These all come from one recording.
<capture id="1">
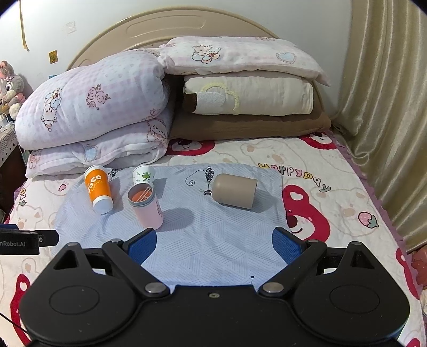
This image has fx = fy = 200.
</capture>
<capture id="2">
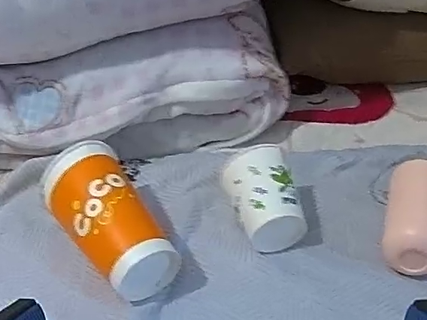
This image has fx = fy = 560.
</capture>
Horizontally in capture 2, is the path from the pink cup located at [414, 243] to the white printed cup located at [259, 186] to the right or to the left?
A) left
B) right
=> A)
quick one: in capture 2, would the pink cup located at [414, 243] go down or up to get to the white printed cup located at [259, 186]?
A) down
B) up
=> B)
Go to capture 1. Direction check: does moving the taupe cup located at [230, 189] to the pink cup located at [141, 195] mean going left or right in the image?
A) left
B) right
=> A)
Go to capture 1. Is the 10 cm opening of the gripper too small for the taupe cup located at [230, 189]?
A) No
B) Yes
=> A)
